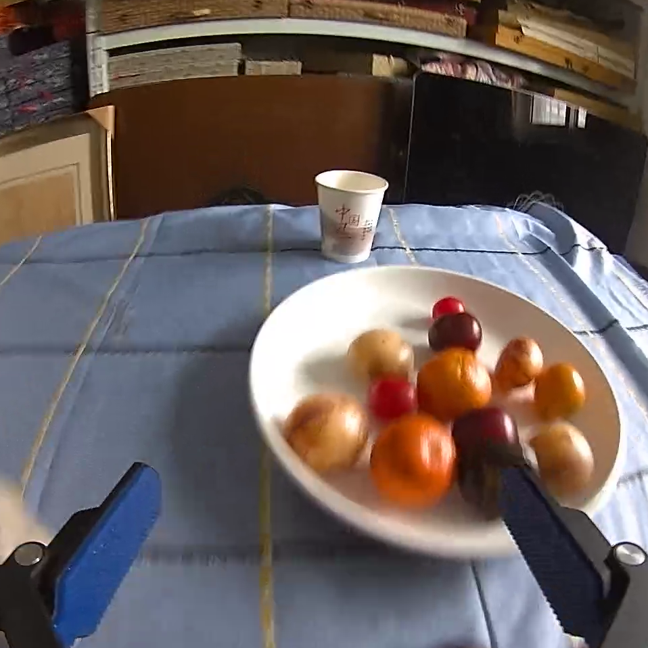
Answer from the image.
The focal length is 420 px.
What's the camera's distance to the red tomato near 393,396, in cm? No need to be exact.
The red tomato near 393,396 sits about 24 cm away.
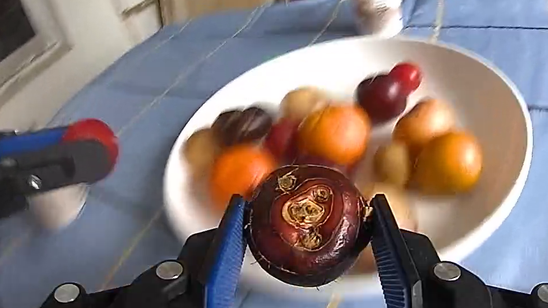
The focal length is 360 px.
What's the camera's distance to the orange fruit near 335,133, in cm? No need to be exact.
The orange fruit near 335,133 sits about 22 cm away.
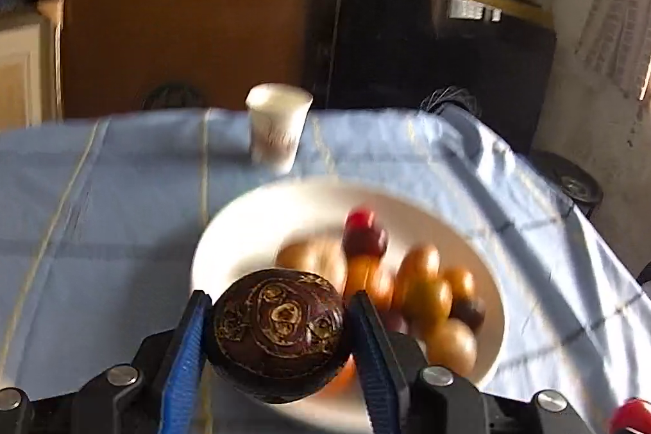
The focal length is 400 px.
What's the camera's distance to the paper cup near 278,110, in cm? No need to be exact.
The paper cup near 278,110 sits about 42 cm away.
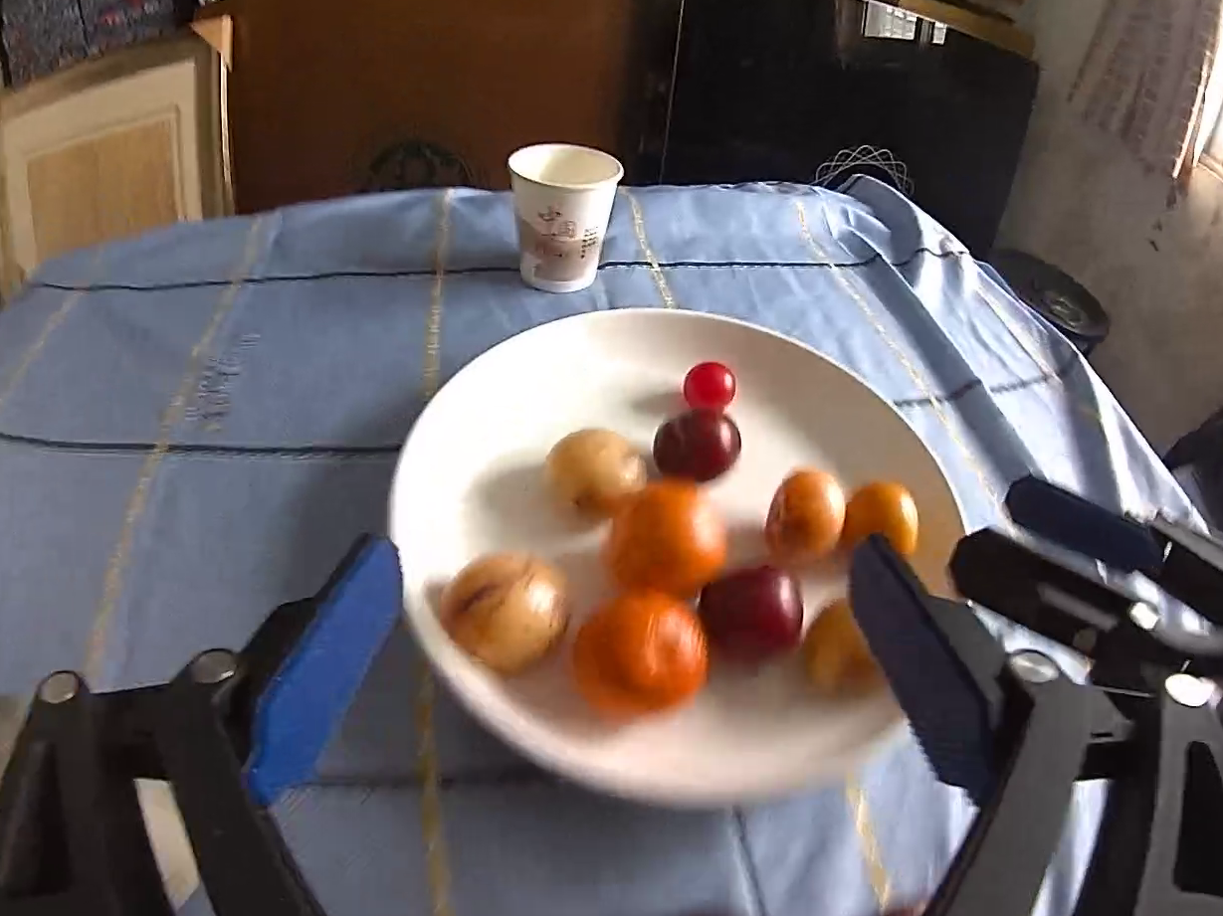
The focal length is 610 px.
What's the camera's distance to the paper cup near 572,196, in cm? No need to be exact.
The paper cup near 572,196 sits about 36 cm away.
